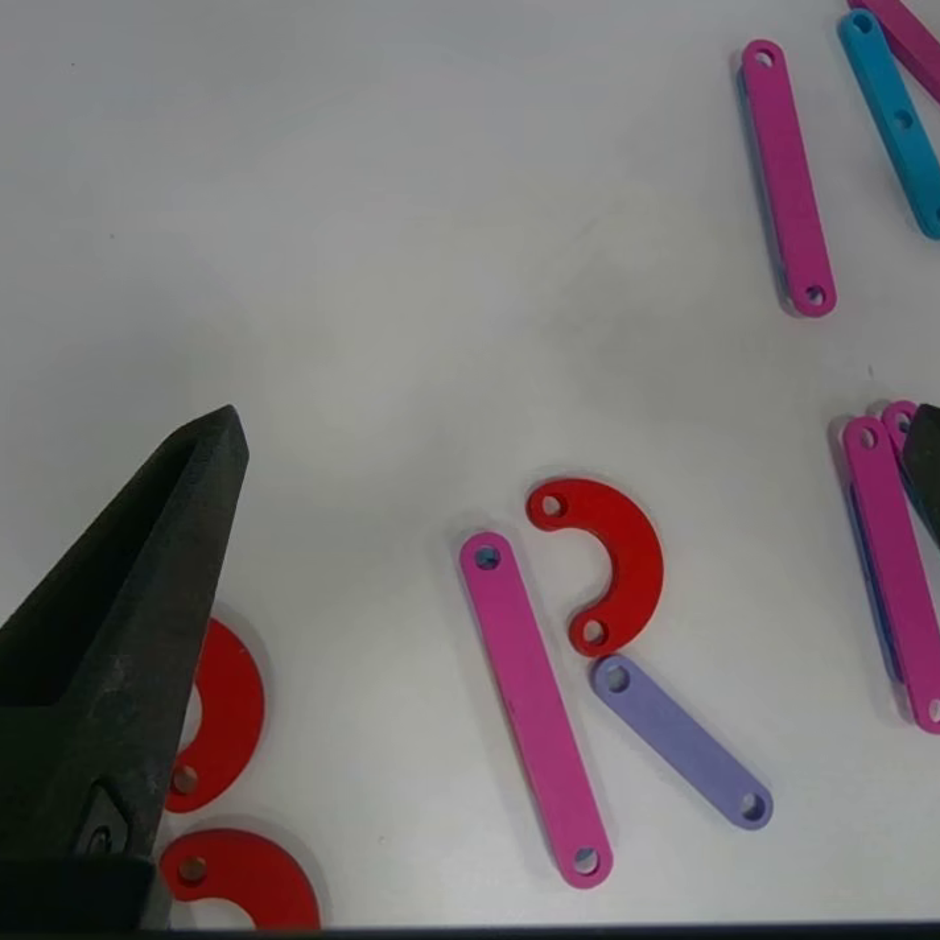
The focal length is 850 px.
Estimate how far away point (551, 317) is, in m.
0.350
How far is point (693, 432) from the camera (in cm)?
35.1
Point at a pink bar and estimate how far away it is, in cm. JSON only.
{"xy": [568, 809], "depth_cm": 30.4}
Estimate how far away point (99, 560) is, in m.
0.092
